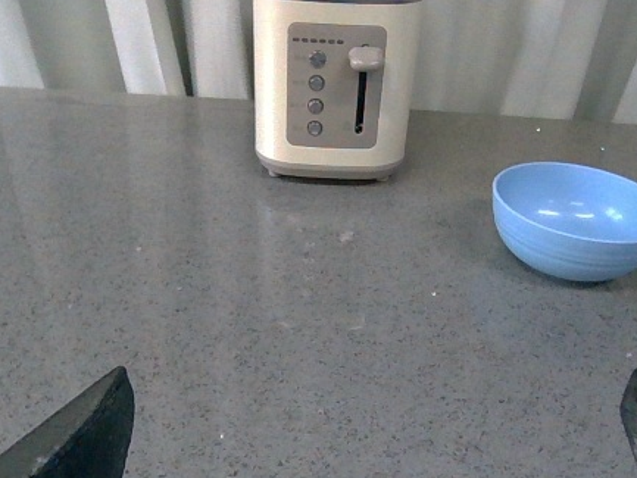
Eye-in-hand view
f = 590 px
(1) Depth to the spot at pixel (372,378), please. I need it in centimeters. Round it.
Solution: about 35 centimeters
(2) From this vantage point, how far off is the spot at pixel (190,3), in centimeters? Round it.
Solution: about 75 centimeters
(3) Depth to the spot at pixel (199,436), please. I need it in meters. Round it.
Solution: about 0.31 meters
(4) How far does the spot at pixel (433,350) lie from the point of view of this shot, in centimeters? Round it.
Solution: about 38 centimeters
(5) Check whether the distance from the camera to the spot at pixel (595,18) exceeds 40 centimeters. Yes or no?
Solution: yes
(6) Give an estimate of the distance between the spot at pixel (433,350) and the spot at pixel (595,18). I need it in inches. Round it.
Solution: about 21 inches
